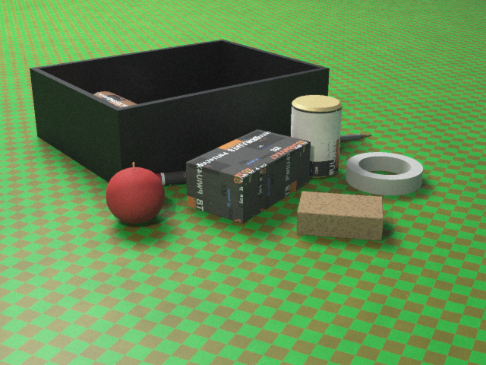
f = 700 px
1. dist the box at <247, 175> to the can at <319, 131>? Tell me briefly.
Around 17.4 centimetres, point to point.
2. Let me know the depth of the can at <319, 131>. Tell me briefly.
I'd say 101.4 centimetres.
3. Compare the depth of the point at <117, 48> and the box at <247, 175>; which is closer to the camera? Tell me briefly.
I'd say the box at <247, 175>.
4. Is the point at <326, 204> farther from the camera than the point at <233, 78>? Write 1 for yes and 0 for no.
0
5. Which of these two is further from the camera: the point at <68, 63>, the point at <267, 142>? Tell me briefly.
That's the point at <68, 63>.
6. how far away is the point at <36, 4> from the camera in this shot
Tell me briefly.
Close to 254.1 centimetres.
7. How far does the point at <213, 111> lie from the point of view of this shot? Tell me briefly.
105.4 centimetres or so.
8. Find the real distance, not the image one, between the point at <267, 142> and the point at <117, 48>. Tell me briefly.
Close to 99.5 centimetres.
